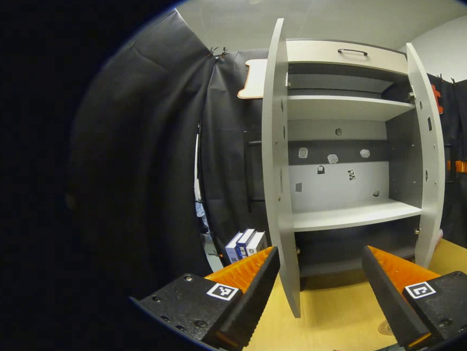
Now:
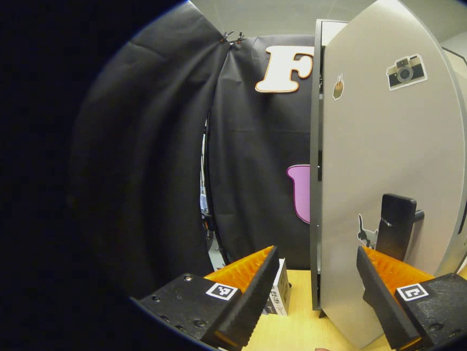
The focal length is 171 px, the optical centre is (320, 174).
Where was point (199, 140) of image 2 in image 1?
[194, 140]
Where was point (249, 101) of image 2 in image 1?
[233, 106]
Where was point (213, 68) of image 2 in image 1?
[203, 79]
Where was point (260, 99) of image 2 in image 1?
[242, 104]
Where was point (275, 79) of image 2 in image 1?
[253, 87]
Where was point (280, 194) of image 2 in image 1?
[260, 181]
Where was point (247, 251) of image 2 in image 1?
[234, 233]
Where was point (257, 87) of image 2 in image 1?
[239, 95]
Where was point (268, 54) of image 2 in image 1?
[247, 67]
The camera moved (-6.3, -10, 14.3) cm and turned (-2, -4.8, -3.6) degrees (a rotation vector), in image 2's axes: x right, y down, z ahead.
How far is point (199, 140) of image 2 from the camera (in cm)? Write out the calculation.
In image 1: (194, 140)
Lens distortion: too large to triangulate
Depth ~ 51.2 cm
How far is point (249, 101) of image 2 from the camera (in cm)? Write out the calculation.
In image 1: (233, 106)
Lens distortion: too large to triangulate
Depth ~ 59.2 cm
